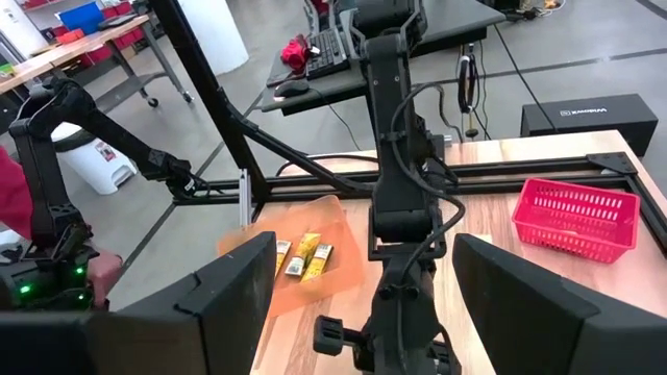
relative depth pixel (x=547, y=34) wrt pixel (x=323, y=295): 243.6 cm.
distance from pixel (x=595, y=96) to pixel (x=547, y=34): 116.1 cm.
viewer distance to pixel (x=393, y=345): 32.1 cm.
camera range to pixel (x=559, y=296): 6.5 cm.
